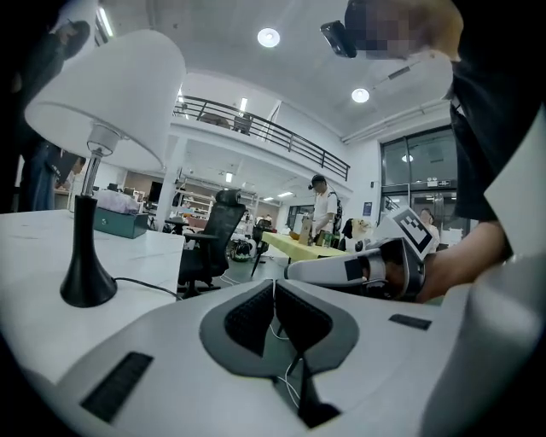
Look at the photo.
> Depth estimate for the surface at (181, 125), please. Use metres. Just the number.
2.21
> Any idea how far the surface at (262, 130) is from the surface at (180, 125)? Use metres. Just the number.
2.13
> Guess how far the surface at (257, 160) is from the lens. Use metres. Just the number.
3.11
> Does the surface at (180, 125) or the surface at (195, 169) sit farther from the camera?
surface at (195, 169)
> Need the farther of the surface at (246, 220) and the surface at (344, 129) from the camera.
surface at (344, 129)
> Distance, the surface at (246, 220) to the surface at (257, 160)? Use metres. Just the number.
1.58
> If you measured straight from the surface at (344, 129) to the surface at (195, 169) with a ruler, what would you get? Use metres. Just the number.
6.22
